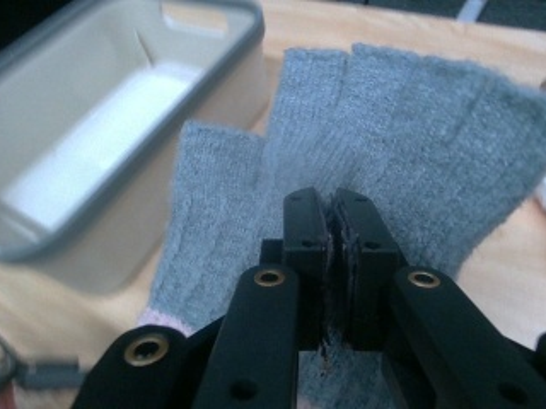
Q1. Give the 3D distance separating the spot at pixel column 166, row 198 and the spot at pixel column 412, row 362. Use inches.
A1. 9.3in.

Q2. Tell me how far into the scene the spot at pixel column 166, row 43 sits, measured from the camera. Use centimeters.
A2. 40.2cm.

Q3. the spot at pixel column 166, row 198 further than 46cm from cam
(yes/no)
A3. No.

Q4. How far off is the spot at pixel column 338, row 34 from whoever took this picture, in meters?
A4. 0.415m.

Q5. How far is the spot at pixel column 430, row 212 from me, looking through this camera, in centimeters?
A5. 10.0cm.

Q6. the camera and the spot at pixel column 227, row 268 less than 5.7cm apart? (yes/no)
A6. No.

